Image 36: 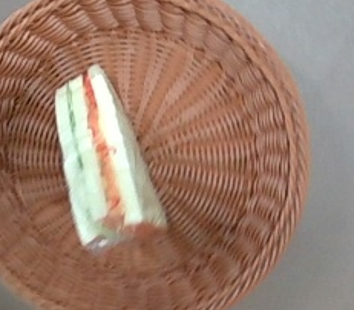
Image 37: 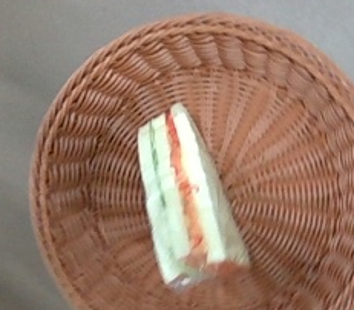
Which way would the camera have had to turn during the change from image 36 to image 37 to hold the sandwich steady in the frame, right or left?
right
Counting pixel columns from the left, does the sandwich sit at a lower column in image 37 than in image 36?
no
